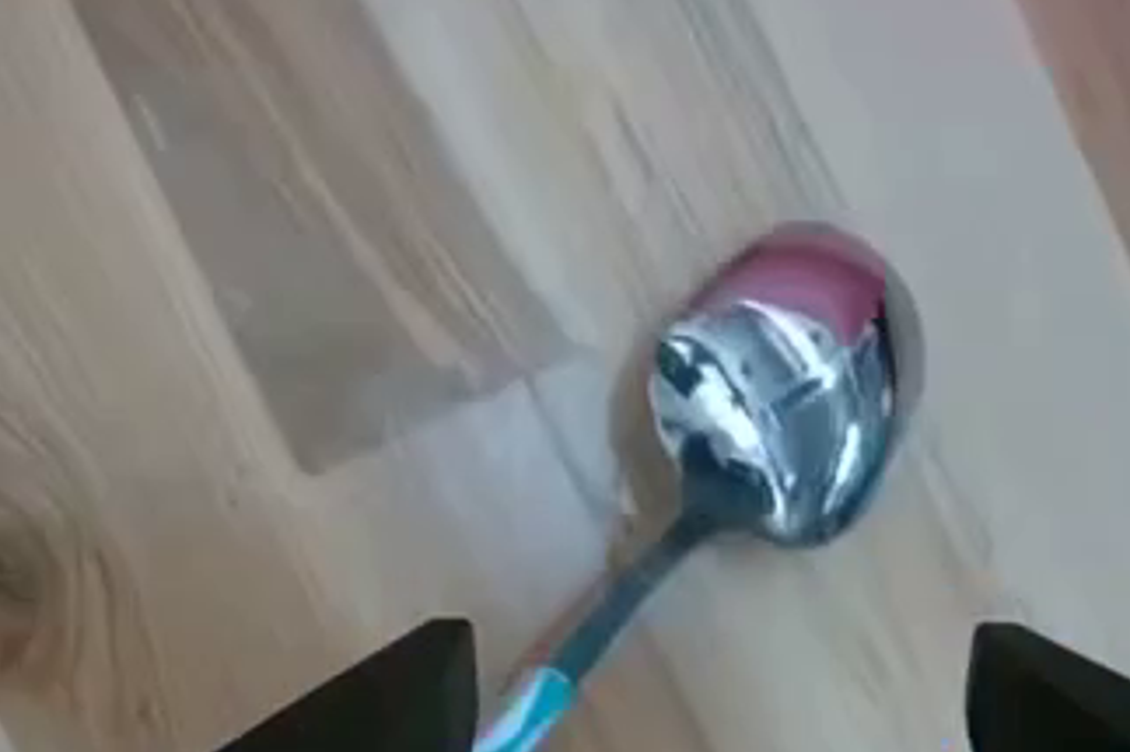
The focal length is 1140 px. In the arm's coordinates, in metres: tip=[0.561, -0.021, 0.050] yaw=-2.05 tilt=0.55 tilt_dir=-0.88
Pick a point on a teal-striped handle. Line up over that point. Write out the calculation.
Teal-striped handle: at (540, 704)
Where the gripper would land: (628, 662)
Gap right in the picture ≈ -0.012 m
Gap up in the picture ≈ -0.006 m
Picture right, in the arm's axes = (cos(yaw), sin(yaw)) = (cos(-2.05), sin(-2.05)) = (-0.461, -0.887)
Picture up, in the arm's axes = (-sin(yaw), cos(yaw)) = (0.887, -0.461)
Move = gap right × picture right + gap up × picture up = -0.012 × (-0.461, -0.887) + (-0.006) × (0.887, -0.461) = (0.000, 0.013) m
New position = tip + move = (0.561, -0.021) + (0.000, 0.013) = (0.561, -0.008) m
Length of the move = √(0.000² + 0.013²) = 0.013 m
Lined up to begin with (within 0.02 m)? 0.013 < 0.02, so yes
